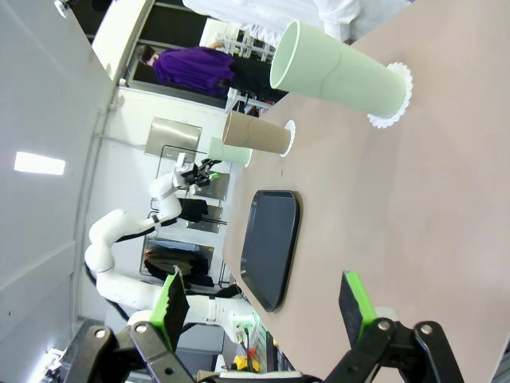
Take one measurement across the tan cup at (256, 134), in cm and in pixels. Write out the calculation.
True span ≈ 7.1 cm
Endpoints: (253, 148), (260, 120)
Span in pixels = √((260 - 253)² + (148 - 120)²) = 29 px
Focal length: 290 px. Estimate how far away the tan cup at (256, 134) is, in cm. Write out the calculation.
Distance = focal length × true span / span in pixels = 290 × 7.1 / 29 = 71.0 cm
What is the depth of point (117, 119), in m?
4.227
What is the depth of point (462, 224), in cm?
21.6
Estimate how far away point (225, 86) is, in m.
2.501
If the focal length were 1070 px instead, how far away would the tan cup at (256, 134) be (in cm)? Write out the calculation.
Distance = focal length × true span / span in pixels = 1070 × 7.1 / 29 = 262.0 cm
